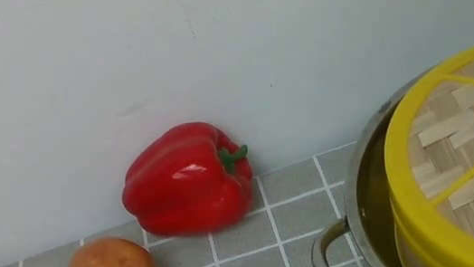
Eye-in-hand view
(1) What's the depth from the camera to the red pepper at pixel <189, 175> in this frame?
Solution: 55.6 cm or so.
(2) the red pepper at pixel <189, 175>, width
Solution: 9.0 cm or so.
